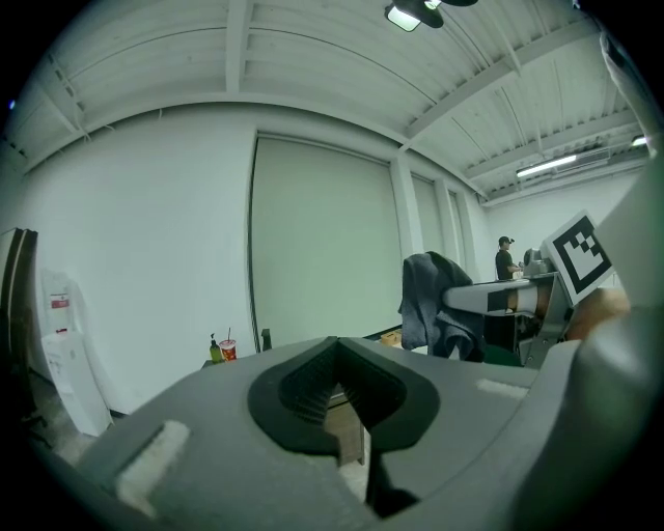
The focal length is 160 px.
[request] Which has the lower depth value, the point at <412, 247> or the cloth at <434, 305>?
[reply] cloth at <434, 305>
